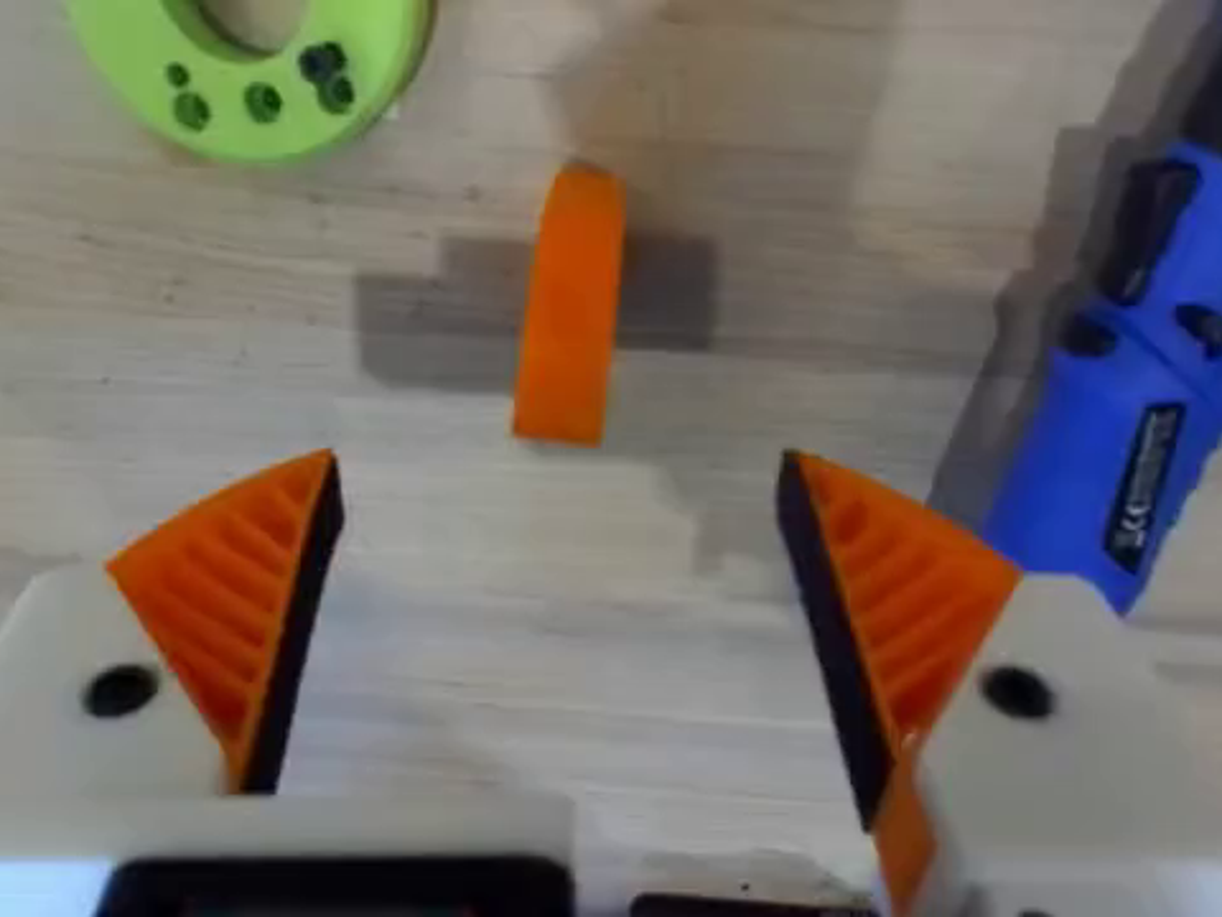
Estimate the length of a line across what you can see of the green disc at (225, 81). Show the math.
Physical size ≈ 7.4 cm
Edge pixels: (113, 81), (406, 81)
Size in pixels = 406 - 113 = 293 px
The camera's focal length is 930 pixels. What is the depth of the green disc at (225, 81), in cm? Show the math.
Depth = focal length × physical size / size in pixels = 930 × 7.4 / 293 = 23.5 cm
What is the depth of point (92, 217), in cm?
27.1
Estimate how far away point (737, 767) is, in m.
0.359
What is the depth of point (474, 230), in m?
0.267
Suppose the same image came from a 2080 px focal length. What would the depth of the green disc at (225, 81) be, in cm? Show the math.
Depth = focal length × physical size / size in pixels = 2080 × 7.4 / 293 = 52.5 cm
